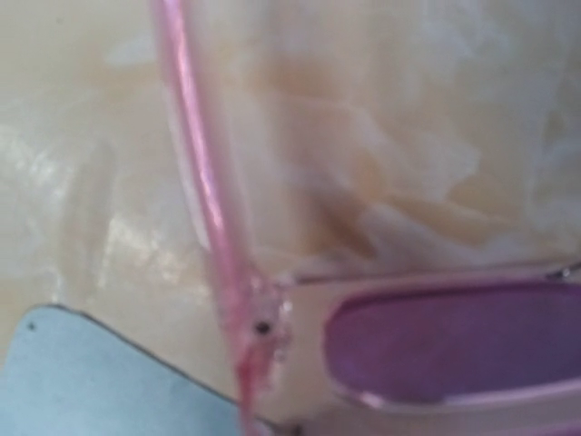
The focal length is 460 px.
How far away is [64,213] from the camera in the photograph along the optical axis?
0.288ft

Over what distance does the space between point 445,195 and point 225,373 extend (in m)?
0.06

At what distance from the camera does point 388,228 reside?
0.08m

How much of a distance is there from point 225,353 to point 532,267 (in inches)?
2.47

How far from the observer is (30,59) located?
81 millimetres

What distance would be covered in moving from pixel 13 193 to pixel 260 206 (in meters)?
0.05

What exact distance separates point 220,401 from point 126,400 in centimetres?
2.2

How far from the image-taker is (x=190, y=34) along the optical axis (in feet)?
0.26

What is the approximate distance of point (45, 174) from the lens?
0.09 metres

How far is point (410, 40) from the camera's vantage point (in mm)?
75

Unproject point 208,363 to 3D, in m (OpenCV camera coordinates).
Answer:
(-0.016, 0.030, 0.092)

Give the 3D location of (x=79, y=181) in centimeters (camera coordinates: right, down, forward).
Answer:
(-4.0, -0.7, 8.6)

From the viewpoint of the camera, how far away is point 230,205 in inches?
3.33

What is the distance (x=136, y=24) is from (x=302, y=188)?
0.04 meters

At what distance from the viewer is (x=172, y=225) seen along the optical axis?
0.09 metres

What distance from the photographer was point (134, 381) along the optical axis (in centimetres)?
9.5

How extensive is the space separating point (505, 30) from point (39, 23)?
87mm

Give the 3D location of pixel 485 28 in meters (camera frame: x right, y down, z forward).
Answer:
(0.035, -0.033, 0.074)
